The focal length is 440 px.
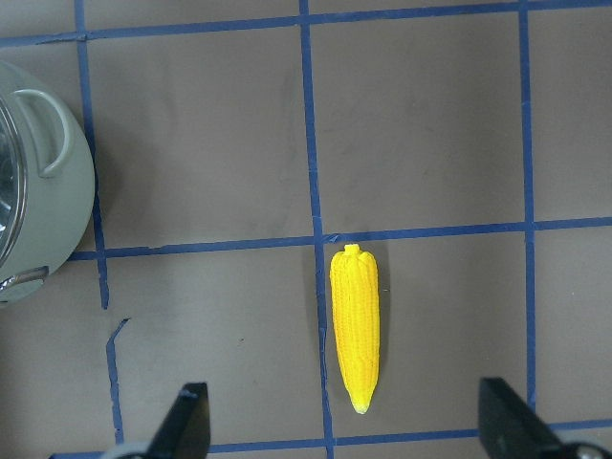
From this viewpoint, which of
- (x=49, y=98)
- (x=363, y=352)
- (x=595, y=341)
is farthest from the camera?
(x=595, y=341)

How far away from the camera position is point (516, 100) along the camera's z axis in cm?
48.4

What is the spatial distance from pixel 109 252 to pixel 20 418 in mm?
230

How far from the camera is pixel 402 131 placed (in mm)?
488

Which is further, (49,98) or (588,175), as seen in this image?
(588,175)

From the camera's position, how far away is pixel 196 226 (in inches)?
19.64

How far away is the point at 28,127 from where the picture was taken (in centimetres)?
36.6

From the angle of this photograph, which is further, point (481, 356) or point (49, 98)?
point (481, 356)

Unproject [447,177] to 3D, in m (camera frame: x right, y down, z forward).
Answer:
(0.155, -0.059, 0.493)

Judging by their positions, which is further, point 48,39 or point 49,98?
point 48,39

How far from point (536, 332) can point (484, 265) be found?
0.332 feet

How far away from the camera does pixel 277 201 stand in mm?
496

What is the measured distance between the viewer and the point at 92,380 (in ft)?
1.70

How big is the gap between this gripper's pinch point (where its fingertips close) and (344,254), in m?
0.32

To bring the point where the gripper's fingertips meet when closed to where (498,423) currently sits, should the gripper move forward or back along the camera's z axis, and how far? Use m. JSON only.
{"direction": "back", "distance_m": 0.030}

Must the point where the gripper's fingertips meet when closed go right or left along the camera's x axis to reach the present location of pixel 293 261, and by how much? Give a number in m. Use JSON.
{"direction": "left", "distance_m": 0.028}

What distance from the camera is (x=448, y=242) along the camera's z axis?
500mm

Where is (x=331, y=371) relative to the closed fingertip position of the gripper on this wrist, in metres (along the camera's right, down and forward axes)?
(0.016, 0.106, 0.355)

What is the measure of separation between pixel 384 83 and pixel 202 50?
0.659 feet

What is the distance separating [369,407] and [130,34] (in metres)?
0.50

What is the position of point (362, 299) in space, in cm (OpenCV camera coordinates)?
(5.8, 7.2, 46.6)

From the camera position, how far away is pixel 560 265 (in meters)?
0.50

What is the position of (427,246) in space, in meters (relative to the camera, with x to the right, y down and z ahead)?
(0.136, 0.017, 0.501)

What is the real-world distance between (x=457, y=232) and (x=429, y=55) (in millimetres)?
196

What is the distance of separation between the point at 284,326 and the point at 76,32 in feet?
1.30

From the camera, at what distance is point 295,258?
503 mm

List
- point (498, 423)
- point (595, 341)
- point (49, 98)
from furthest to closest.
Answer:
point (595, 341) > point (49, 98) > point (498, 423)
